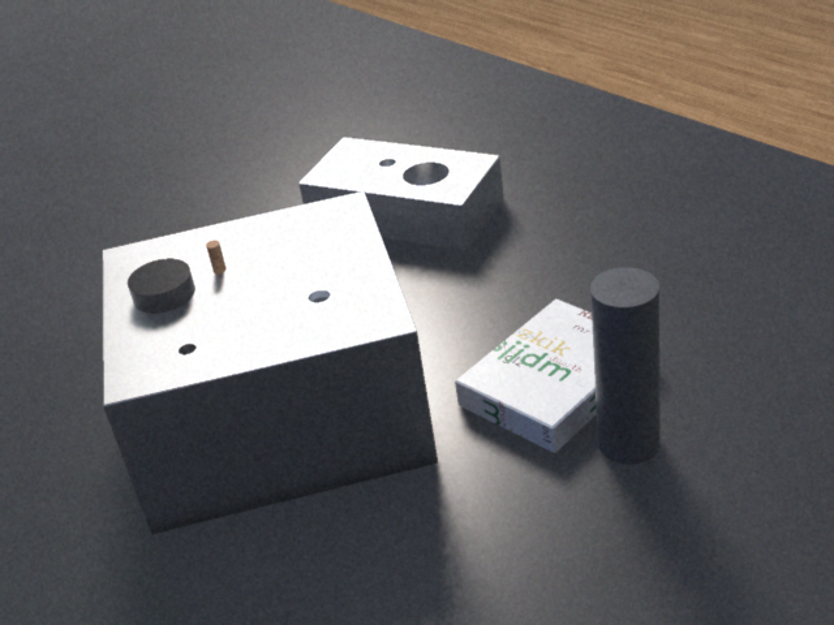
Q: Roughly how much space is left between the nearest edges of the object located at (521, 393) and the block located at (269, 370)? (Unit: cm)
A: 1.6
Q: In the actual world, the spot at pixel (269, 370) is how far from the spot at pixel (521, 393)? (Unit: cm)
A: 11.0
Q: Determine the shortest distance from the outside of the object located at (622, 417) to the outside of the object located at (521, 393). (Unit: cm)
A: 0.8
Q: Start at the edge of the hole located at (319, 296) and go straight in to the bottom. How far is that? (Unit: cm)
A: 0.4
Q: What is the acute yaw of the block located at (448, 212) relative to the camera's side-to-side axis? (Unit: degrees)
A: 25
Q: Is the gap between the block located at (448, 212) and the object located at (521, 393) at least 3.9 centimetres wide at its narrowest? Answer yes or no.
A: Yes
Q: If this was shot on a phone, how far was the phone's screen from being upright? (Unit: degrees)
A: 36
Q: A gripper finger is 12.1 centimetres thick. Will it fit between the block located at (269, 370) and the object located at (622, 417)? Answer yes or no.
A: No
